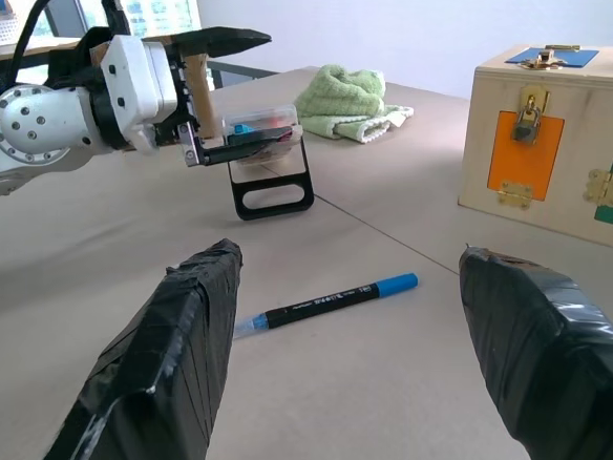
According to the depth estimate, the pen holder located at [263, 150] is 0.381m from the camera.
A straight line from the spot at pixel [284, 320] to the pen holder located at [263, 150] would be 0.169m long.
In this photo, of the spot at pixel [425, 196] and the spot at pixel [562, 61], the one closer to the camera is the spot at pixel [562, 61].
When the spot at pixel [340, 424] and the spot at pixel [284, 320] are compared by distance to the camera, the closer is the spot at pixel [340, 424].
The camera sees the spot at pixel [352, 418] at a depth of 0.225m.
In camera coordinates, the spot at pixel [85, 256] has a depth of 0.378m.
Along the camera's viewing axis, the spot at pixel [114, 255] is 0.376m out.
